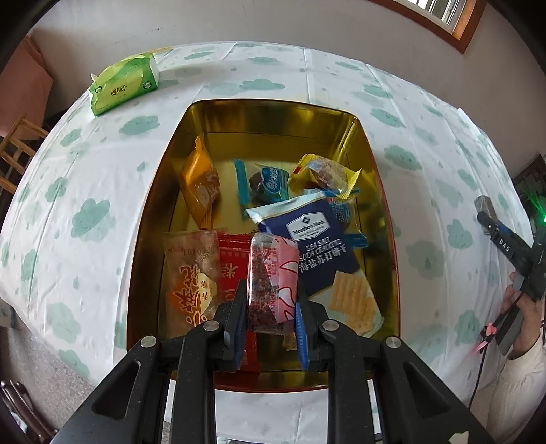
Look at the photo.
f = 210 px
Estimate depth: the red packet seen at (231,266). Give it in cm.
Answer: Maybe 15.2 cm.
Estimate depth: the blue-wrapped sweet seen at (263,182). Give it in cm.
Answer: Maybe 17.0 cm.
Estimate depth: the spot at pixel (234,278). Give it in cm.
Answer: Maybe 14.8 cm.
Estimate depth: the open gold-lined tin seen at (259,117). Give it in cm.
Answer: Maybe 19.8 cm.
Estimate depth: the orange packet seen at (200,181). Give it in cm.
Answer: Maybe 15.7 cm.
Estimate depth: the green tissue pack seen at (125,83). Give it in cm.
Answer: Maybe 21.7 cm.
